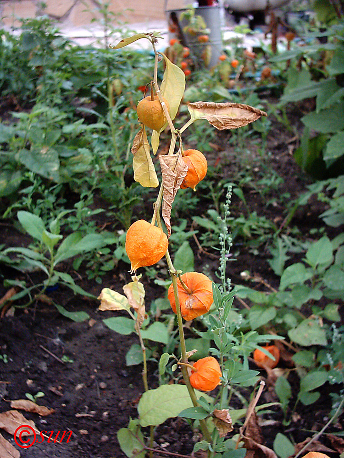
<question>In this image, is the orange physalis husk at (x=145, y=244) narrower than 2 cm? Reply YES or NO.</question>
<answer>NO</answer>
